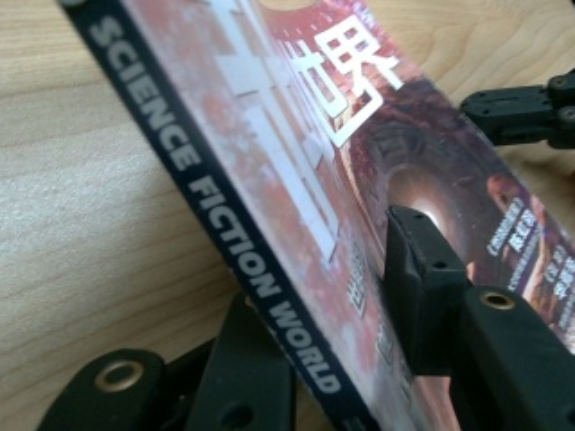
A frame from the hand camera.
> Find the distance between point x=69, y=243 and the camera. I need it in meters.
0.107 meters
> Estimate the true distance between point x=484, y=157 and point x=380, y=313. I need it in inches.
5.5 inches
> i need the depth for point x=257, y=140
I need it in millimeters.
62 millimeters
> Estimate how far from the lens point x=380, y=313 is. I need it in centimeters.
8.4 centimeters
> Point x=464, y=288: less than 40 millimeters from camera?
no
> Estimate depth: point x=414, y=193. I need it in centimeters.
16.3 centimeters
